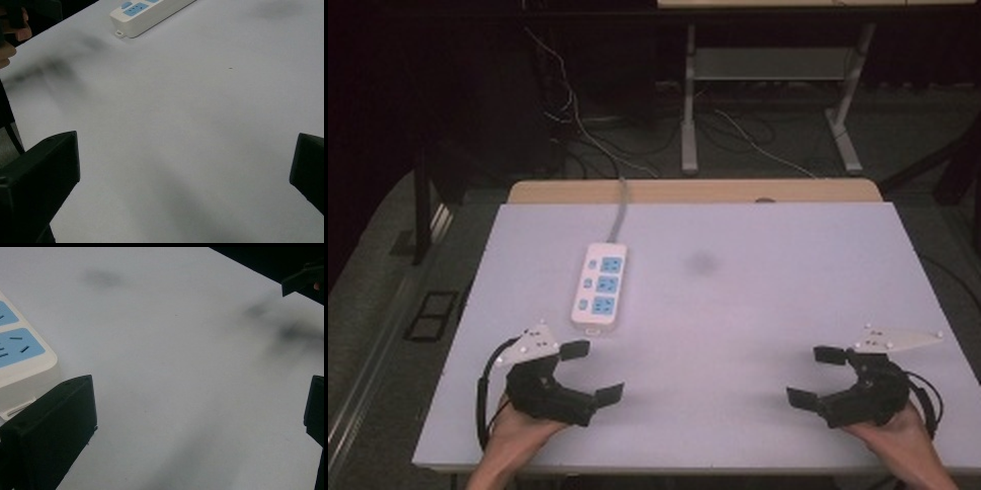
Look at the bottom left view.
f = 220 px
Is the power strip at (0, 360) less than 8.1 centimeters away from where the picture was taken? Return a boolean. false
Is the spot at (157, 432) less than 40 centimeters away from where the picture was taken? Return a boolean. true
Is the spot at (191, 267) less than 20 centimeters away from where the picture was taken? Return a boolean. false
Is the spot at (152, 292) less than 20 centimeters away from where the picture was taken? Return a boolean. false
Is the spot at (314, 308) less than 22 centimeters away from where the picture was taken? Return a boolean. false
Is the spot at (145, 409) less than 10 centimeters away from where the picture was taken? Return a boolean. false
